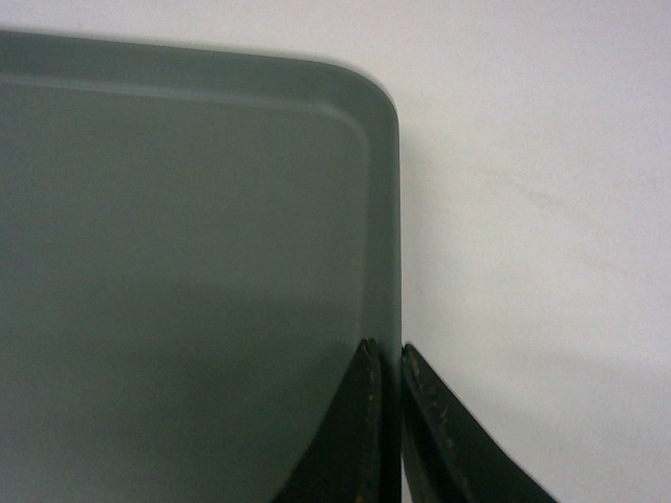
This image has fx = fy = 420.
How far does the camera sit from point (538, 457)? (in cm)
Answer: 10.9 centimeters
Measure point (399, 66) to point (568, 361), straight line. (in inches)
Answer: 6.2 inches
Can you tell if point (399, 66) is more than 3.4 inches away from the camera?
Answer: yes
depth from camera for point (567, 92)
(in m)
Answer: 0.208 meters
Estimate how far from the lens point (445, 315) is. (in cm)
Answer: 12.8 centimeters
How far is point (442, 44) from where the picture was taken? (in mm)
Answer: 225 millimeters
